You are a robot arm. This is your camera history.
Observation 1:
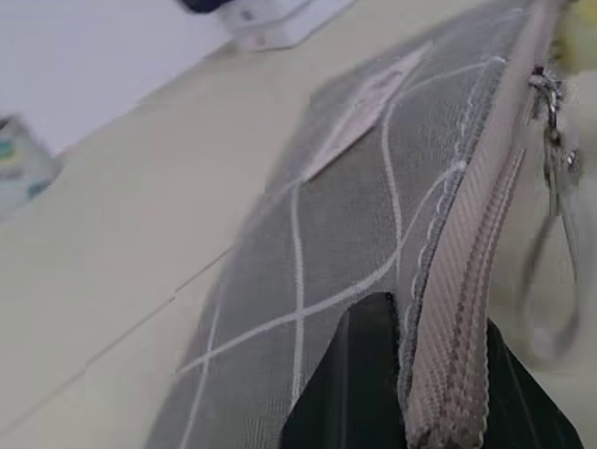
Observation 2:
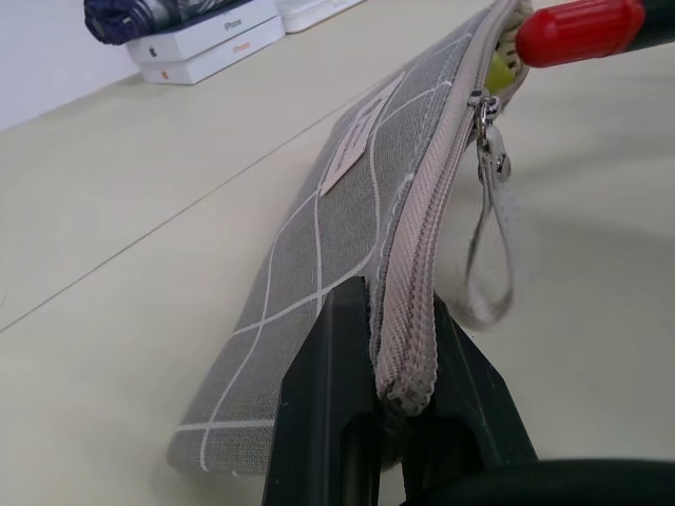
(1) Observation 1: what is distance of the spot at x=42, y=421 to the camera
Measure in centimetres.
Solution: About 24.9 cm
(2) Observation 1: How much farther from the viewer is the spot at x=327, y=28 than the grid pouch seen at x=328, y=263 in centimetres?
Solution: About 42.5 cm
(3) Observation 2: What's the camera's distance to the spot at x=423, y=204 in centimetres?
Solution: About 7.9 cm
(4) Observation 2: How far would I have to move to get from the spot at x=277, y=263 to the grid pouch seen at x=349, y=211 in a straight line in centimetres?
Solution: About 4.2 cm
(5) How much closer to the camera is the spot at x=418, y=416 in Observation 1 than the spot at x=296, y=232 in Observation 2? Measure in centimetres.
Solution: 10.0 cm
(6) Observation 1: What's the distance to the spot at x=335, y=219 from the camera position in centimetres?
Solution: About 14.5 cm
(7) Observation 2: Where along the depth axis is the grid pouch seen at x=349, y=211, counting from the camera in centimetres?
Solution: About 13.1 cm
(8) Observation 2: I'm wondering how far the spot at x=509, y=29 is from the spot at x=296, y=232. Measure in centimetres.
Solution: About 9.9 cm
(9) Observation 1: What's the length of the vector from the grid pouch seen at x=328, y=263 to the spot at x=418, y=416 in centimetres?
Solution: About 7.7 cm
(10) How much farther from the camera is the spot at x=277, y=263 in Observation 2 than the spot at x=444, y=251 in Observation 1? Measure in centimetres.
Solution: 8.5 cm
